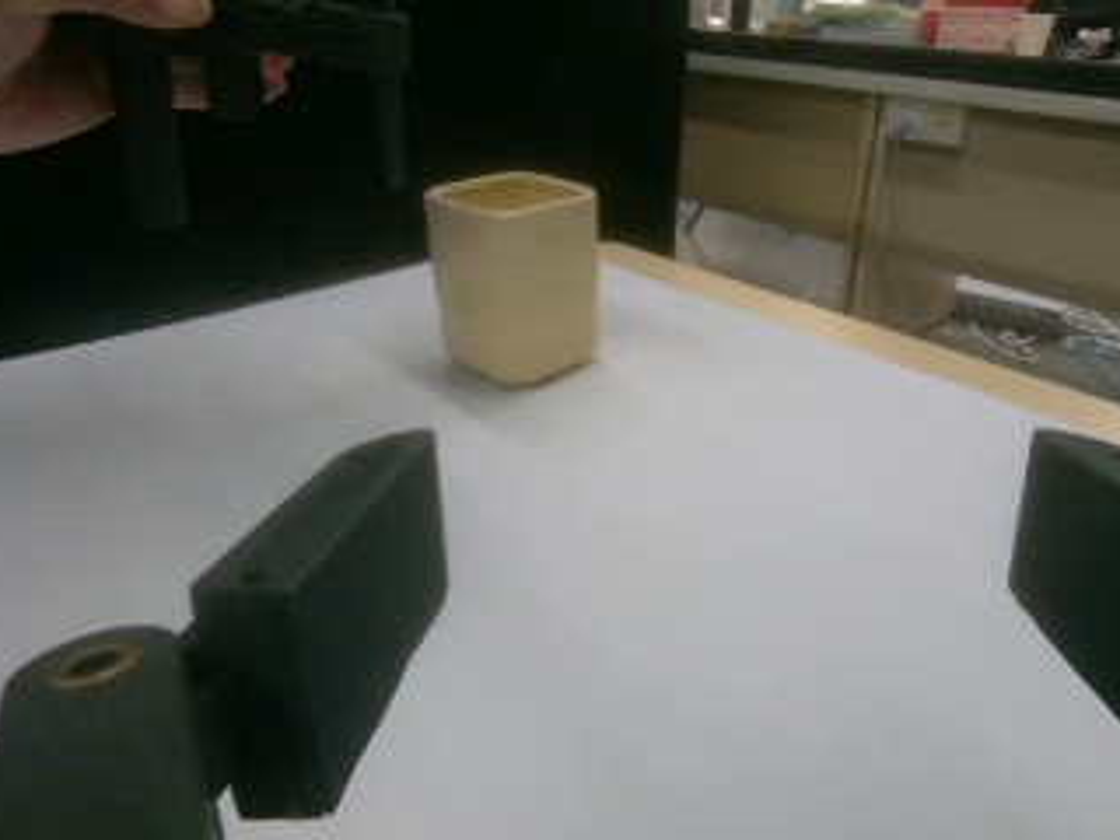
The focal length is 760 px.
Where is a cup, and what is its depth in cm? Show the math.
Pixel: (516, 274)
Endpoints: (435, 280), (596, 280)
Apparent size = 596 - 435 = 161 px
Actual size ~ 9.4 cm
Depth = focal length * actual size / apparent size = 760 * 9.4 / 161 = 44.4 cm
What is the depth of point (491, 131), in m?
1.031
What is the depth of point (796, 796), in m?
0.234
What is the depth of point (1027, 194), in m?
1.515
